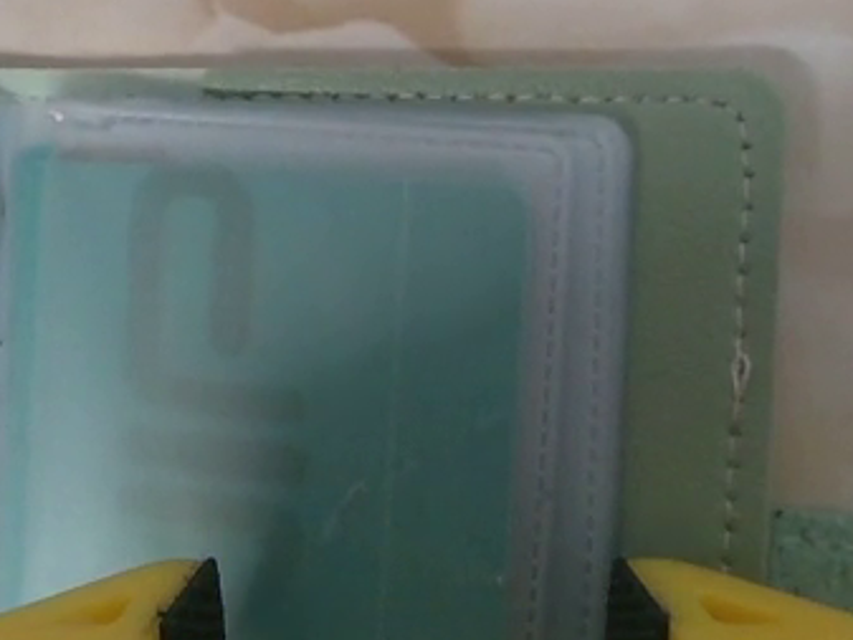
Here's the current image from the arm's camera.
(1) Which horizontal direction in the frame leads the frosted plastic sleeve at (588, 375) to the teal-green card at (322, 400)?
Solution: Left
(2) Should the gripper be moved down or up in the picture so that it moves away from the teal-green card at (322, 400)?
Solution: Down
